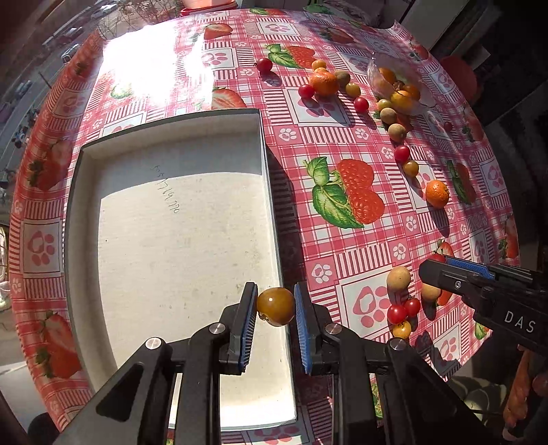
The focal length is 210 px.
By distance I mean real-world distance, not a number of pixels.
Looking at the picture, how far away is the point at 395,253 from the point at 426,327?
0.365ft

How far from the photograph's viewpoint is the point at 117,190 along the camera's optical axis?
6.78 inches

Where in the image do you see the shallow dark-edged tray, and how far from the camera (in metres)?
(270, 191), 0.172 metres

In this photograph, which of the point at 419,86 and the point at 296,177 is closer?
the point at 296,177

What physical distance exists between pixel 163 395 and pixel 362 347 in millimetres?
73

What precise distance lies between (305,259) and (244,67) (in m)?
0.269

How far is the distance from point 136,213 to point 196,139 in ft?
0.316

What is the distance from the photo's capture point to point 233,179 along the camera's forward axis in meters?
0.190

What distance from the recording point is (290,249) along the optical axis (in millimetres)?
190

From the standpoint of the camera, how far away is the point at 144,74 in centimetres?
20.7

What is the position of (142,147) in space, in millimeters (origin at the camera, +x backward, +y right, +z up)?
(-182, -144, 93)

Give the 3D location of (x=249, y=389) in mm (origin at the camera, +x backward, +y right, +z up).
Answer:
(-160, -26, -147)

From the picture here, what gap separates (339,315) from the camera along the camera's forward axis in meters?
0.185

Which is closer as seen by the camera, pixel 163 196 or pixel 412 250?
pixel 163 196

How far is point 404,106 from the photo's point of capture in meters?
0.220

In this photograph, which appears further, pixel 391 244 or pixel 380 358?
pixel 391 244

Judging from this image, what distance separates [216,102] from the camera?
20.8cm

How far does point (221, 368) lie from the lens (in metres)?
0.065

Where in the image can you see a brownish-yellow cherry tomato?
[275, 305]
